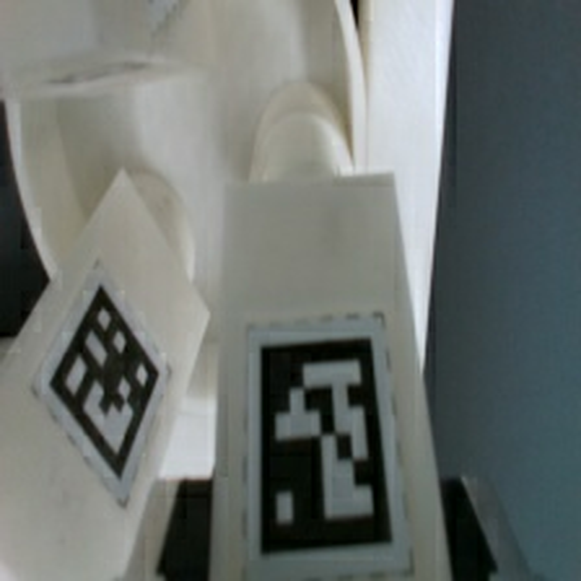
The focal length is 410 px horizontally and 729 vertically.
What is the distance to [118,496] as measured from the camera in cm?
9.7

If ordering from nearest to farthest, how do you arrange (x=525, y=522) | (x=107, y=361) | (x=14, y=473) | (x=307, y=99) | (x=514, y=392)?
1. (x=14, y=473)
2. (x=107, y=361)
3. (x=307, y=99)
4. (x=514, y=392)
5. (x=525, y=522)

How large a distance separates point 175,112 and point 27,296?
0.083 meters

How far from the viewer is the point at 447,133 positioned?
5.74 inches

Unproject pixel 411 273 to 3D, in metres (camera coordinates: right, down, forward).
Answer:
(0.036, -0.002, 0.128)

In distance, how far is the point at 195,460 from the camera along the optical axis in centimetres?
15.1

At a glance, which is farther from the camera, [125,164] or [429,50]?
[125,164]

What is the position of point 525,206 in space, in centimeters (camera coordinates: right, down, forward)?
(8.6, -1.7, 15.4)

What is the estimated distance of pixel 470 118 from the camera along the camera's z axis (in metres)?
0.144

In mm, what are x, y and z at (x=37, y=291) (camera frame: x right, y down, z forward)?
(-103, 1, 165)

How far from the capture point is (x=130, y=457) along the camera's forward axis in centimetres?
10.1

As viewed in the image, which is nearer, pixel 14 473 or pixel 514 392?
pixel 14 473

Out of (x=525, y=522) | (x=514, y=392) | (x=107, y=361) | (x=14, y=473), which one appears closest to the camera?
(x=14, y=473)

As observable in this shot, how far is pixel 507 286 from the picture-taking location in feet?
0.537

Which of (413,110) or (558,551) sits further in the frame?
(558,551)

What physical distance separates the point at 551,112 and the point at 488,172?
2.3cm

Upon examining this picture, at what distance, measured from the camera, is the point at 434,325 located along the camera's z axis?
169 millimetres

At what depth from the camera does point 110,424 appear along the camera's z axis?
9.9 cm

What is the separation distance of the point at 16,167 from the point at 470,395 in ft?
0.571

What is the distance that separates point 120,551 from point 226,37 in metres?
0.087

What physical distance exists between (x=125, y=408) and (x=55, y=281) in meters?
0.023

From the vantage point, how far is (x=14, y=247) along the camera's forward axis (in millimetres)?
160

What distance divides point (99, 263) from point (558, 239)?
16.0 cm
